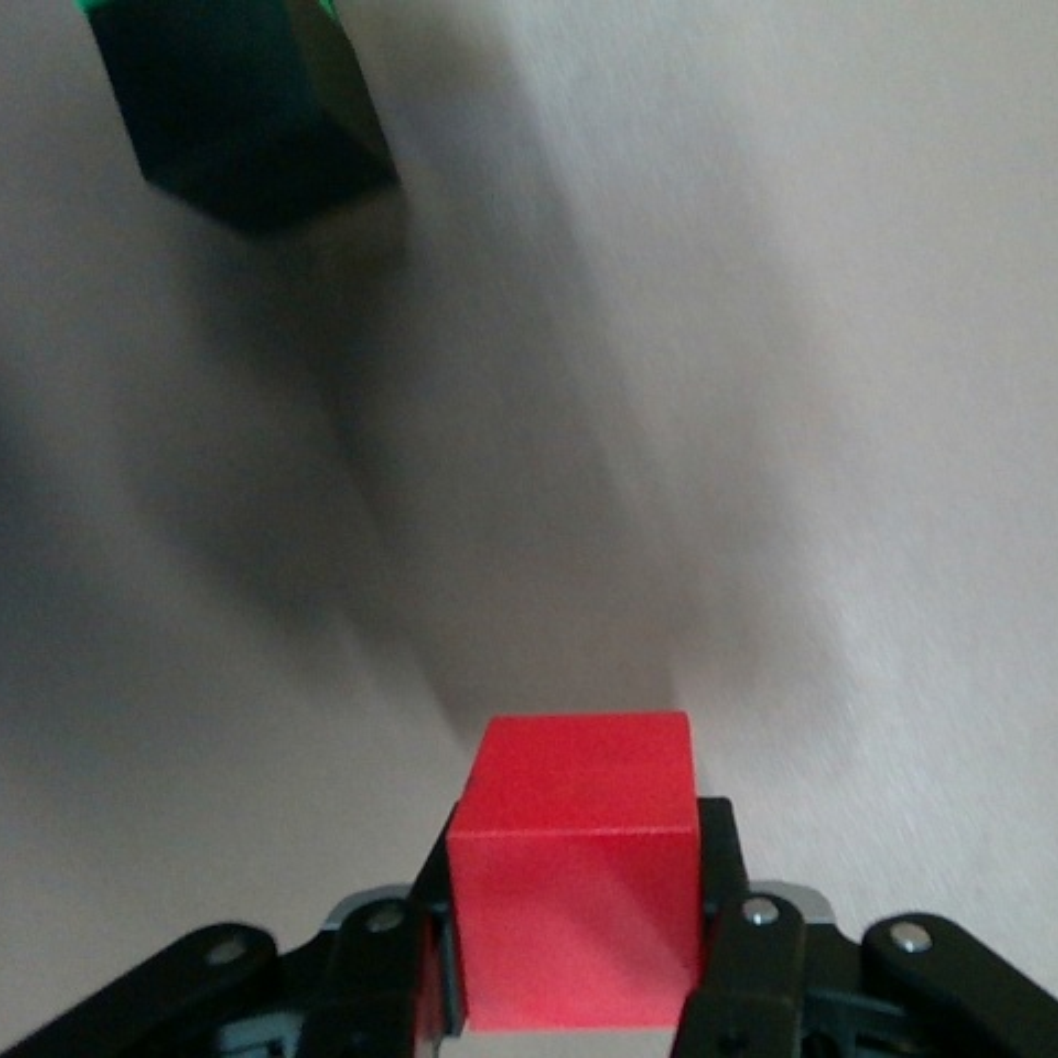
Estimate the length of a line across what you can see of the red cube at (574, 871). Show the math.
Actual size ≈ 3.4 cm
Endpoints: (453, 875), (700, 868)
Size in the image = √((700 - 453)² + (875 - 868)²) = 247 px
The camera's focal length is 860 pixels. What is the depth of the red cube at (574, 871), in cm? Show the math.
Distance = focal length · actual size / size in the image = 860 · 3.4 / 247 = 11.8 cm
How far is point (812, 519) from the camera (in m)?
0.184
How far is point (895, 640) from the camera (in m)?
0.185
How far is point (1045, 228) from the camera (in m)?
0.177
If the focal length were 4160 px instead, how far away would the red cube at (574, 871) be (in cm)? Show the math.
Distance = focal length · actual size / size in the image = 4160 · 3.4 / 247 = 57.3 cm
